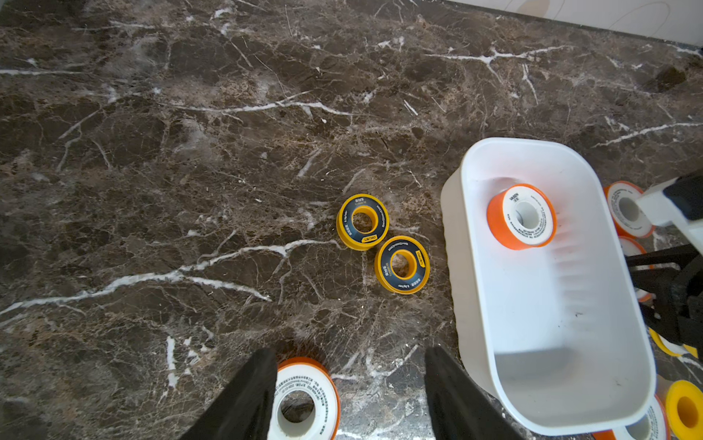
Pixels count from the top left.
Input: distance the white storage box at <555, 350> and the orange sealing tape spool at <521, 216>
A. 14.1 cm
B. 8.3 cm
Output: A. 14.1 cm
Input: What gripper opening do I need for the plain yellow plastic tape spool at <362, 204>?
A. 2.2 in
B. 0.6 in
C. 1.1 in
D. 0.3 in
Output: A. 2.2 in
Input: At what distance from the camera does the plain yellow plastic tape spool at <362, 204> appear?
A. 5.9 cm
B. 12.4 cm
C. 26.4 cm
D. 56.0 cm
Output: C. 26.4 cm
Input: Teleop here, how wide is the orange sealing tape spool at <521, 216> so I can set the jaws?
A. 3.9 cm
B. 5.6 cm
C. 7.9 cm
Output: C. 7.9 cm
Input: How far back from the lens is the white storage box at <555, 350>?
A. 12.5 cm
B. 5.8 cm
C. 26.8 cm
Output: C. 26.8 cm
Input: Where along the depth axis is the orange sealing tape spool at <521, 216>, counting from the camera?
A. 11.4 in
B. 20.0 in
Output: A. 11.4 in
